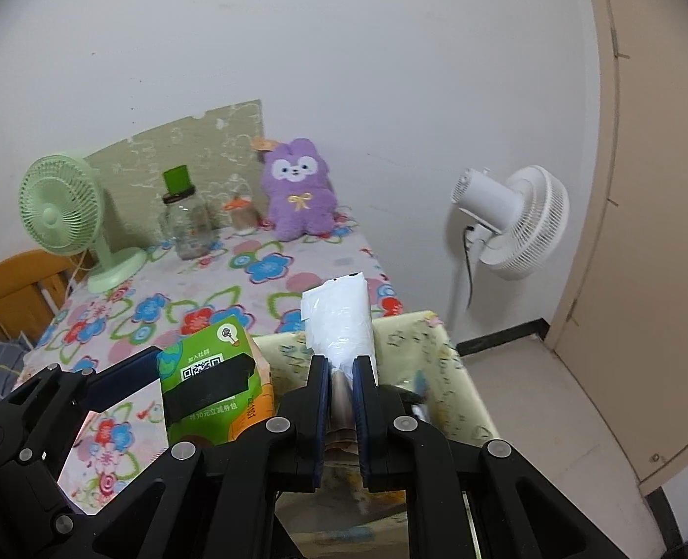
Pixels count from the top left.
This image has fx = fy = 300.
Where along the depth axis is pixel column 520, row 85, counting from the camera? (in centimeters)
around 60.7 centimeters
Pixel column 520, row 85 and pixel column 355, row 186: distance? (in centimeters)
around 56.9 centimeters
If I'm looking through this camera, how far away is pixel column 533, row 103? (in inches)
around 25.1 inches
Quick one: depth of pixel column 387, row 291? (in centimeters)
around 42.8 centimeters
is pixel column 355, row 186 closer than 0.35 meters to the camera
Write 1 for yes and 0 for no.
0
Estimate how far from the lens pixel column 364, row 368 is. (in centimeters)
around 10.9 centimeters
